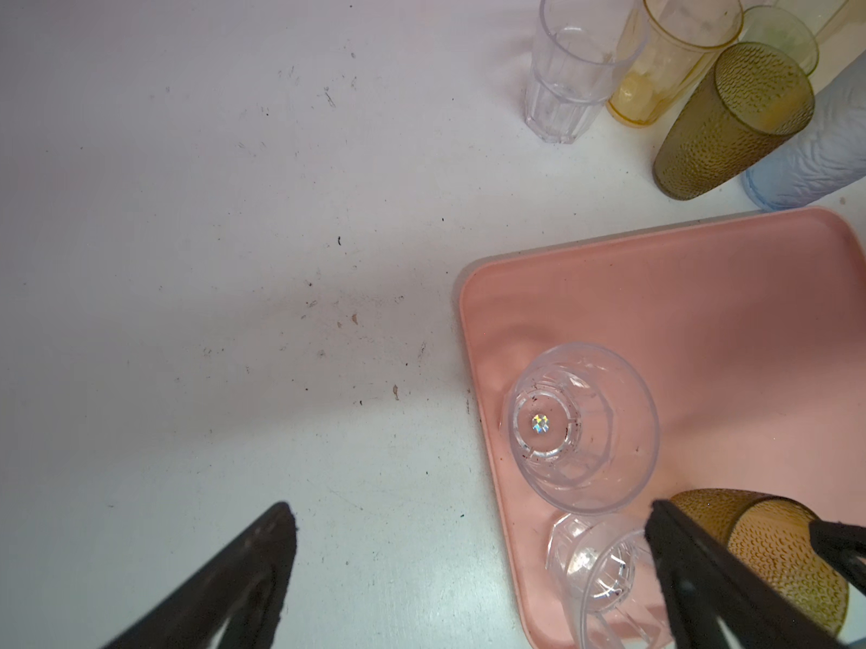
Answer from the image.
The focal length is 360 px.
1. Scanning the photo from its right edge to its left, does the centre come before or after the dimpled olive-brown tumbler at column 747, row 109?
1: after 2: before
1
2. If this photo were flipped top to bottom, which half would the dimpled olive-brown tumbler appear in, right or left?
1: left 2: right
2
